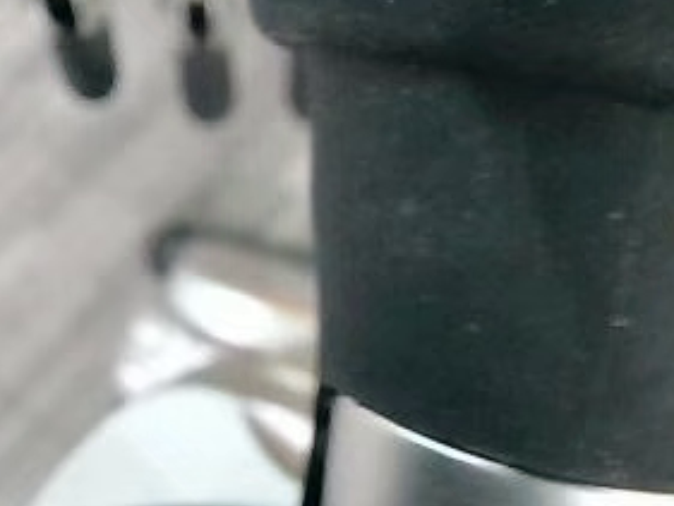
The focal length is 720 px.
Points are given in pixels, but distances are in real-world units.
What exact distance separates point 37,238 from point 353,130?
1.777 feet

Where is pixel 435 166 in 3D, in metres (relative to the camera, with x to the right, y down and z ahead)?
(0.009, -0.008, 0.071)

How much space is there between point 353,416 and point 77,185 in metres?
0.53

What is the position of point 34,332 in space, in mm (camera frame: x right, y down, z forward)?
(-245, 65, 560)

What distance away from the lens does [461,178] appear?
7.0cm

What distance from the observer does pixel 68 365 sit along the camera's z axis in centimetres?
56.9

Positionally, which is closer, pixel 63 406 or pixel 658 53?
pixel 658 53

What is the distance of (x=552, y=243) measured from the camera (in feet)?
0.23

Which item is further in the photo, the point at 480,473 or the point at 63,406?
the point at 63,406

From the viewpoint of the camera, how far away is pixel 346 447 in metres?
0.08

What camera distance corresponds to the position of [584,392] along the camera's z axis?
0.07m

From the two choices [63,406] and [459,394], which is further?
[63,406]

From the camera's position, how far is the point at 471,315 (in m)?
0.07

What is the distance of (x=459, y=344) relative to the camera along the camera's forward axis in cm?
7.3

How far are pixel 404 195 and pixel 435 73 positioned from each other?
1.2 centimetres

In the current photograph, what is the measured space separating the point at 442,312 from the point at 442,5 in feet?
0.09

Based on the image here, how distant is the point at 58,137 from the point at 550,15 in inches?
21.99

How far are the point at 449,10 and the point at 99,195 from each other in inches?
21.39

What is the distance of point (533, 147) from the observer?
68mm

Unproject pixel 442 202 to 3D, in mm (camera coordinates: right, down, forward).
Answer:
(10, -5, 72)

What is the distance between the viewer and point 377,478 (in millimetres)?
79
